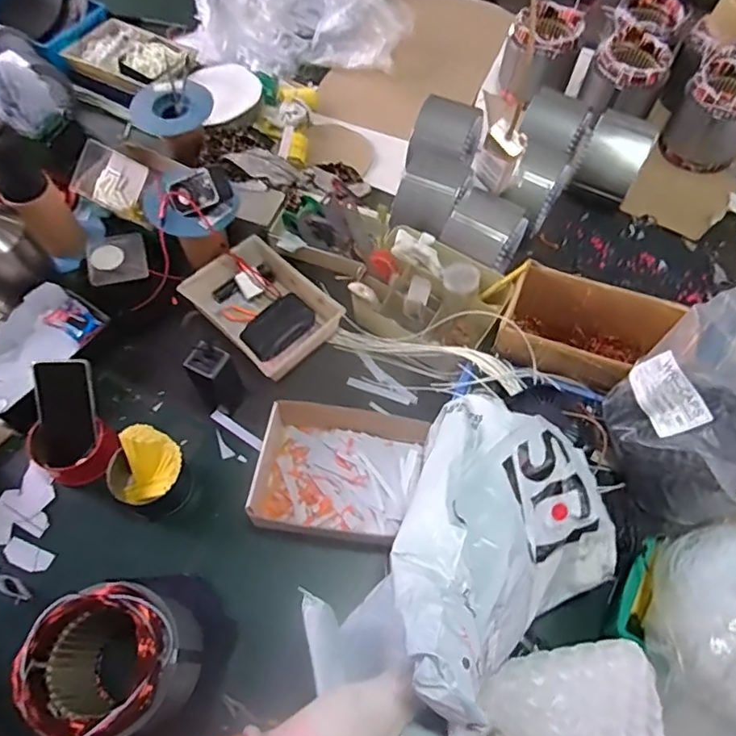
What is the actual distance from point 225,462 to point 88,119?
931 mm

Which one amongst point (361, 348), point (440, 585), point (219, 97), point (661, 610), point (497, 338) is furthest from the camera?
point (219, 97)

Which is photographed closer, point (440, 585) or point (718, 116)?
point (440, 585)

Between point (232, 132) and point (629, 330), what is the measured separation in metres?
0.80

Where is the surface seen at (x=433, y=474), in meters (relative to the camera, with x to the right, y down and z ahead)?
(0.063, 0.103, 0.518)

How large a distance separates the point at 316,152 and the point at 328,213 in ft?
0.95

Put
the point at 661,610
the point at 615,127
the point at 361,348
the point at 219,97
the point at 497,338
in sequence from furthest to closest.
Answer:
1. the point at 219,97
2. the point at 615,127
3. the point at 361,348
4. the point at 497,338
5. the point at 661,610

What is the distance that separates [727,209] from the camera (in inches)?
43.85

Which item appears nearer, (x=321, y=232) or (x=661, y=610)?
(x=661, y=610)

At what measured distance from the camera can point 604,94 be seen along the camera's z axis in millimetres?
1114

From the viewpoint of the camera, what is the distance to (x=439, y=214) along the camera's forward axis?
3.044 ft

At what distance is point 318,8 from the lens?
1399mm

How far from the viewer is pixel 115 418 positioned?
876 mm

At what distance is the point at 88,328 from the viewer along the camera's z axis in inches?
35.74

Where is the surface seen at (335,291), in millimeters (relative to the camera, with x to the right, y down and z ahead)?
(-61, -143, 1018)

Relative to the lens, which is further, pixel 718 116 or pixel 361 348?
pixel 718 116

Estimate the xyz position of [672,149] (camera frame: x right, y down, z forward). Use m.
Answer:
(0.656, -0.470, 1.166)

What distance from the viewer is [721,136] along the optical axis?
110.1 centimetres

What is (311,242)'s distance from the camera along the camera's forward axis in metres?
1.02

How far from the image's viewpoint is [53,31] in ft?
4.13

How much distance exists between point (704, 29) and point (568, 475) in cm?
108.6

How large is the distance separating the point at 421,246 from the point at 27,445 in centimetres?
69.0

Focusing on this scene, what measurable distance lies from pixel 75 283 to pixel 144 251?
149 millimetres
